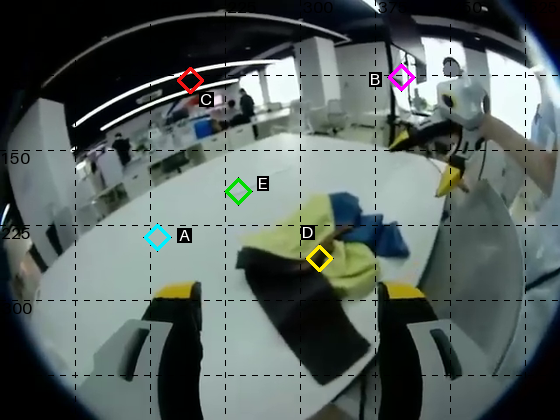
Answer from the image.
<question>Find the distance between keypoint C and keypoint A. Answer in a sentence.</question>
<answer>A string stretched from keypoint C to keypoint A would measure 705.5 centimeters.</answer>
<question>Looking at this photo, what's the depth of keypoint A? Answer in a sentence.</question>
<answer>From the viewpoint of this photo, keypoint A is 47.3 centimeters away.</answer>
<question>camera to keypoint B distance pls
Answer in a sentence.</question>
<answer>Relative to the camera, keypoint B sits at a depth of 307.3 centimeters.</answer>
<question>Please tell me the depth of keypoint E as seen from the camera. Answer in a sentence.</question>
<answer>The estimated depth of keypoint E from the camera is 63.7 centimeters.</answer>
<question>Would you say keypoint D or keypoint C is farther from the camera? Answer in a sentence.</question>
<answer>Between keypoint D and keypoint C, the one lying at greater depth is keypoint C.</answer>
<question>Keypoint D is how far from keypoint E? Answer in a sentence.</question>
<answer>Going straight from keypoint E to keypoint D covers 41.7 centimeters.</answer>
